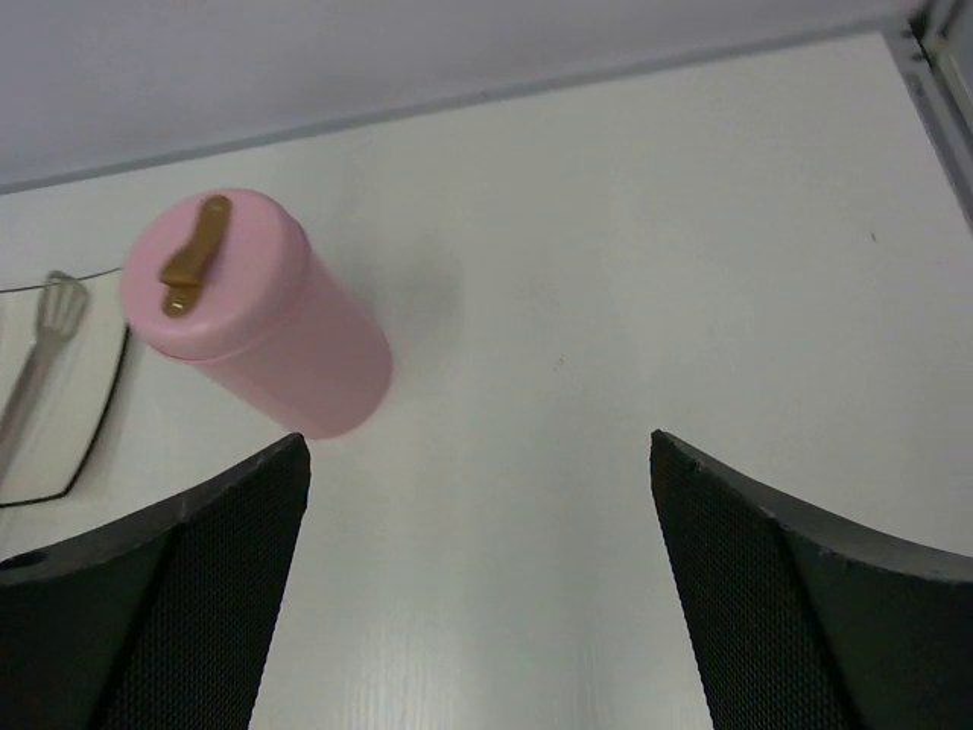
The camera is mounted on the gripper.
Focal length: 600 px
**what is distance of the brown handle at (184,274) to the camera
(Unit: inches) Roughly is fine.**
roughly 12 in

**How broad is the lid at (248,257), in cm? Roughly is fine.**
roughly 10 cm

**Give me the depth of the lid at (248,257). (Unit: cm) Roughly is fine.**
roughly 32 cm

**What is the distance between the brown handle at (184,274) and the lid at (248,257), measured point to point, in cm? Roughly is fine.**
roughly 3 cm

